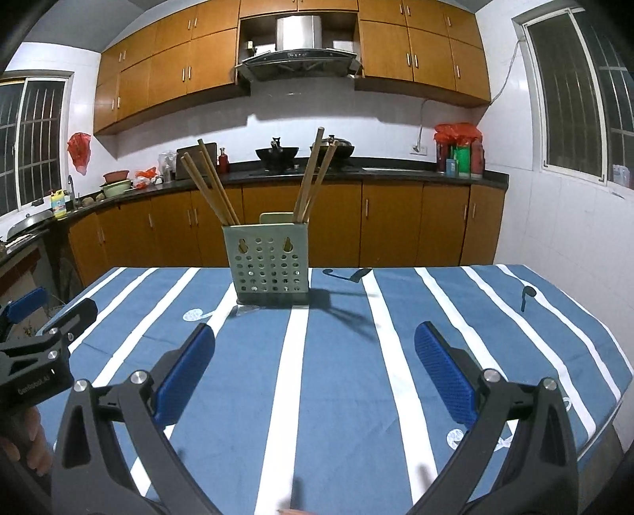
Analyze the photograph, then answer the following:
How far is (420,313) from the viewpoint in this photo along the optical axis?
14.79 inches

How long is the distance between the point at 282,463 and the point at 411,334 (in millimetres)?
252

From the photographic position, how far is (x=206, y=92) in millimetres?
1424

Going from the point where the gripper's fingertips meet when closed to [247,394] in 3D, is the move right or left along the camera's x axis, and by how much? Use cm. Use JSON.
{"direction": "left", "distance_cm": 7.8}

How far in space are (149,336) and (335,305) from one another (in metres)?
0.320

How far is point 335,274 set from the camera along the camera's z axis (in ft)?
1.688

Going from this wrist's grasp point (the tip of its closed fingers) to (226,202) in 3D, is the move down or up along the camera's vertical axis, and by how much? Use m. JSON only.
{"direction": "up", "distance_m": 0.120}

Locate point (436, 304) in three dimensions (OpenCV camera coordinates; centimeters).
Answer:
(22.1, 8.3, 39.8)

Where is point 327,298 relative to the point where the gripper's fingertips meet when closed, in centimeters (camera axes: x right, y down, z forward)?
(2.0, 3.6, 30.0)

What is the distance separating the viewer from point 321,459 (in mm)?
167

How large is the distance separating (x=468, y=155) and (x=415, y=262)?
1.059m

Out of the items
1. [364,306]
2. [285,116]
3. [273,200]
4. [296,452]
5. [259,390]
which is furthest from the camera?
[285,116]

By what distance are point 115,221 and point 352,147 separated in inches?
76.60

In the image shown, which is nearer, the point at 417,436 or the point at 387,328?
the point at 417,436

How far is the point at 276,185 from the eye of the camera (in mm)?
1466

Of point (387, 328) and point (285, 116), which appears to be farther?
point (285, 116)

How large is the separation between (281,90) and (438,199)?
1.540 m

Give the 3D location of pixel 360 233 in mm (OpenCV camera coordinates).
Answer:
(298, -163, 1584)

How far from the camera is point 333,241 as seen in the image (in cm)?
161.3

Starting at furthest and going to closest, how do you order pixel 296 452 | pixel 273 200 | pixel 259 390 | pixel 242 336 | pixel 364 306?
1. pixel 273 200
2. pixel 364 306
3. pixel 242 336
4. pixel 259 390
5. pixel 296 452

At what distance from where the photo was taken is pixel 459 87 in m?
1.296

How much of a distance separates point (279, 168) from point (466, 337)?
160.0 centimetres

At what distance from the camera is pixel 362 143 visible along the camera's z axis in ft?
6.125

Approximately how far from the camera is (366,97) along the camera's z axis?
1.706m

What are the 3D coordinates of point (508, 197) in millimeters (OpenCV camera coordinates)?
(1485, -470, 1388)

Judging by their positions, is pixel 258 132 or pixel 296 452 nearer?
pixel 296 452

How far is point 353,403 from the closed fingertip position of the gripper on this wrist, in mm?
161
